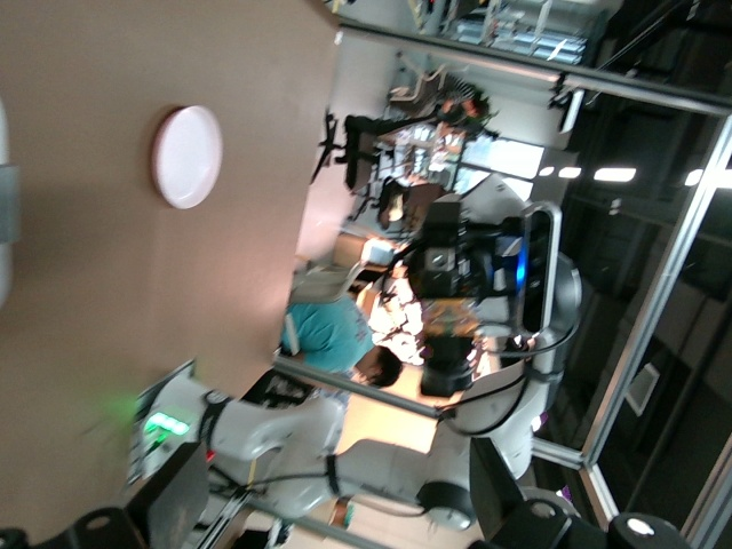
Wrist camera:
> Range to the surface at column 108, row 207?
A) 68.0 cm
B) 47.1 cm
A
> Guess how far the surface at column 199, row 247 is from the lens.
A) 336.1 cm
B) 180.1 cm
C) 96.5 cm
C
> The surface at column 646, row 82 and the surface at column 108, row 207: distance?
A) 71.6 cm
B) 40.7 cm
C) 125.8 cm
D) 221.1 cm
C
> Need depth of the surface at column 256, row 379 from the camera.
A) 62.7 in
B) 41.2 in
A
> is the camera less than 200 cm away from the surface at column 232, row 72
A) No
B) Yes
B
